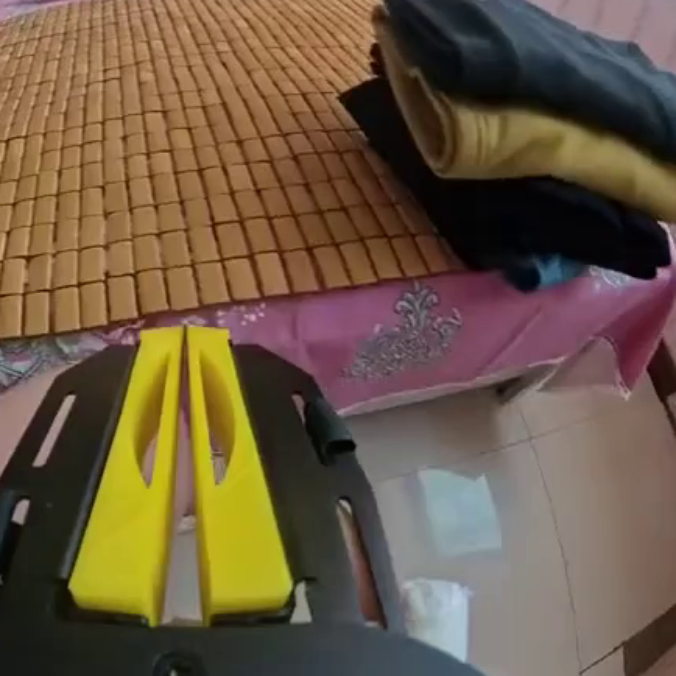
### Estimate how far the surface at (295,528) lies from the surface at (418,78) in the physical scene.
Straight line: 326 mm.

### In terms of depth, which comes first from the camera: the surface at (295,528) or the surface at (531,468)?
It's the surface at (295,528).

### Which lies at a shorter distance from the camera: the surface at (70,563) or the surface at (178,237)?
The nearer one is the surface at (70,563).

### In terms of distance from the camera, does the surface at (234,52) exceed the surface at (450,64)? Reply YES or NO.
YES

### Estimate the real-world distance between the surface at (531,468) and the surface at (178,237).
About 862 mm, straight-line.

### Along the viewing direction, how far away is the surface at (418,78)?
Close to 299 mm.

